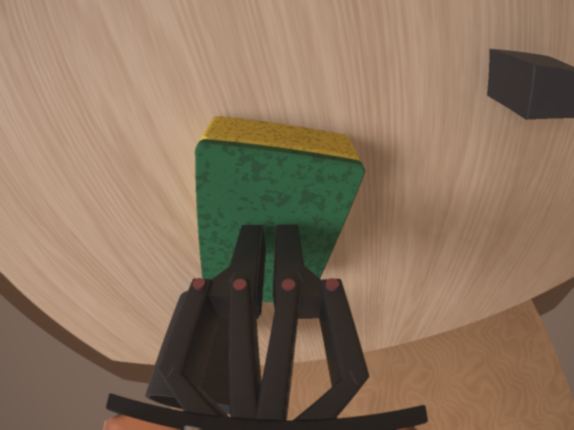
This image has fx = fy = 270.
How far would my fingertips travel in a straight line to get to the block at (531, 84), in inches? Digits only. 5
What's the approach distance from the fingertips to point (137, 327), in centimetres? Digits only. 3
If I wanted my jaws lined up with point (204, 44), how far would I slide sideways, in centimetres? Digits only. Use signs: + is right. -3
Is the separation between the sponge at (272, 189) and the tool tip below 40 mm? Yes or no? yes
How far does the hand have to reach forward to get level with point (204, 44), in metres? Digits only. 0.03
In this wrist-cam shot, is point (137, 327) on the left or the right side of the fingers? left
